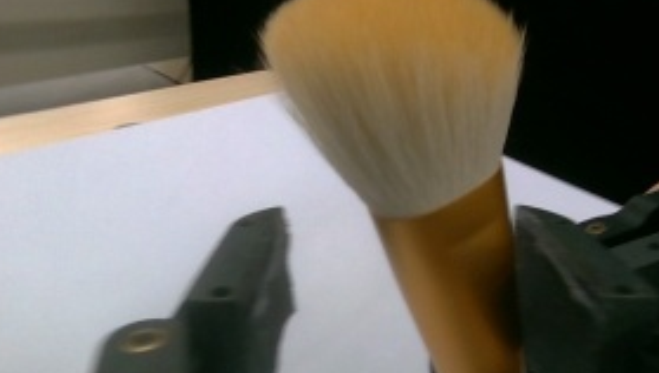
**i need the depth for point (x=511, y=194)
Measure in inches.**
Estimated at 17.5 inches.

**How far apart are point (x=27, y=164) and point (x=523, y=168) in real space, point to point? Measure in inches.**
The distance is about 16.5 inches.

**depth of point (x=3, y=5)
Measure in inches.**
Estimated at 53.5 inches.

